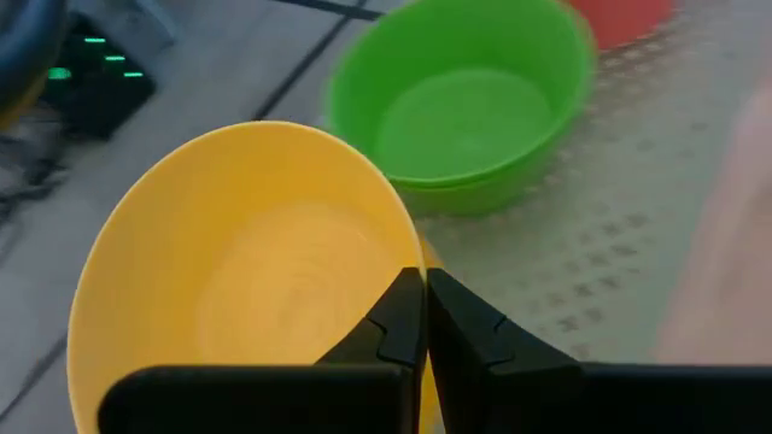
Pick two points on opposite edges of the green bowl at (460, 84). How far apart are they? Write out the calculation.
True size: about 11.4 cm
Edges: (327, 97), (585, 97)
Size in pixels = 585 - 327 = 258 px
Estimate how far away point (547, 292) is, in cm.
30.0
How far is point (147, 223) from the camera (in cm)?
13.4
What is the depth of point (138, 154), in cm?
201.3
